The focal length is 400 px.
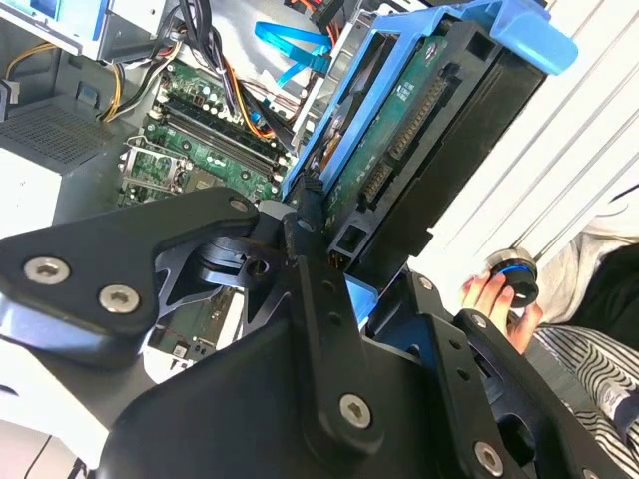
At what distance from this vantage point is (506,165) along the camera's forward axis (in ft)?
1.549

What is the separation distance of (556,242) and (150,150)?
52.3 cm

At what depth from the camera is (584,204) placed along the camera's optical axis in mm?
490

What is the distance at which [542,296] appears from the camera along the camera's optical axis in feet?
2.519

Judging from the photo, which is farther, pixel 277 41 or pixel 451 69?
pixel 277 41

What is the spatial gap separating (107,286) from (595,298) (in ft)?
3.027

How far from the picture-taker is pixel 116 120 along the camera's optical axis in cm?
45.3

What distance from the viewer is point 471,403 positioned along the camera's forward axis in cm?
8.0

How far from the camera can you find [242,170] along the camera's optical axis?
0.471m

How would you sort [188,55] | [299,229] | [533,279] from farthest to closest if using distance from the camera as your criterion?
[533,279] > [188,55] > [299,229]

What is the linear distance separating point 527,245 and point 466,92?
491 millimetres

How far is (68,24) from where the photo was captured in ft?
0.861

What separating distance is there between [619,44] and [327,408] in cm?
51.2

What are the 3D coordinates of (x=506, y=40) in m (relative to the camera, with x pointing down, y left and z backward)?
(-0.045, -0.044, -0.091)

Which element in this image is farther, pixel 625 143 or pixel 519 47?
pixel 625 143

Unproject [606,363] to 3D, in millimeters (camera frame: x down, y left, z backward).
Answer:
(228, -516, -699)

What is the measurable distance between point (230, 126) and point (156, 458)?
0.419m

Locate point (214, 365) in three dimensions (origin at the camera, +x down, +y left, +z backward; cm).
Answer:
(2.3, 1.8, -7.0)

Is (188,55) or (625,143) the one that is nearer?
(188,55)

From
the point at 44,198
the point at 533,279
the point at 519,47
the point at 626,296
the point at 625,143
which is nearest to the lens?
the point at 519,47

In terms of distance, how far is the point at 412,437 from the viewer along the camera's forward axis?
0.074 metres

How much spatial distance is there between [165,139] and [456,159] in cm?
41.9

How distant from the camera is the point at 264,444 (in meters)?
0.061
